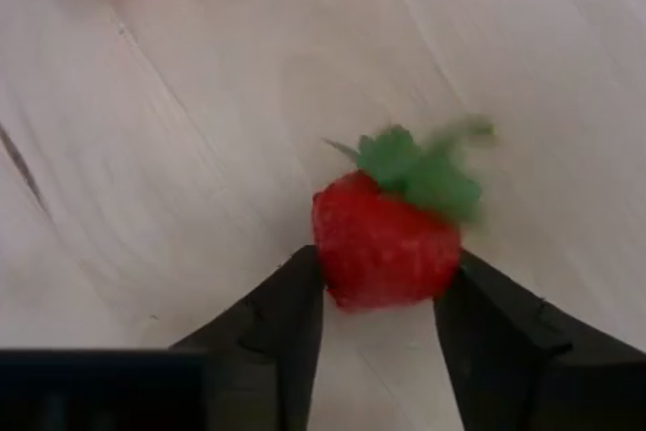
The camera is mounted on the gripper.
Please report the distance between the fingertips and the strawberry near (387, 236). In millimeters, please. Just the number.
24

